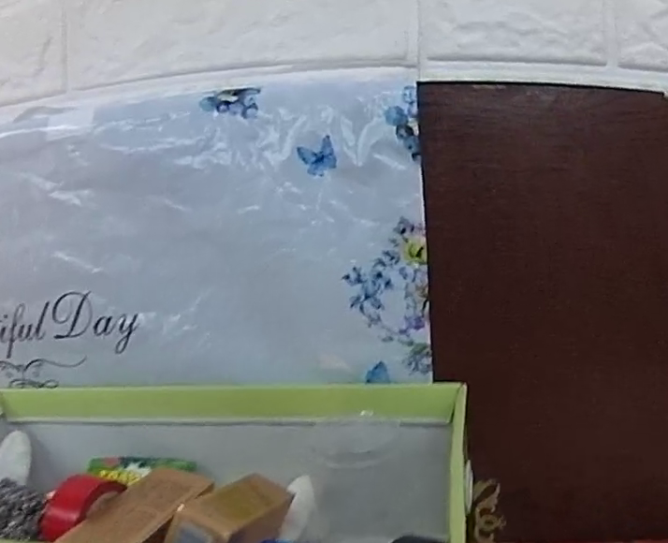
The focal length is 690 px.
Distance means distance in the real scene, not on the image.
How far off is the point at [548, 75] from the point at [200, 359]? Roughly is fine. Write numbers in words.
two hundred thirty-five millimetres

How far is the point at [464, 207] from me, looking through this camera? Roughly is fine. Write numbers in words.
three hundred thirty-four millimetres

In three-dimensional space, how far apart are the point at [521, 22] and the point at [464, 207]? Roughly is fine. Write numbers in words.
one hundred six millimetres

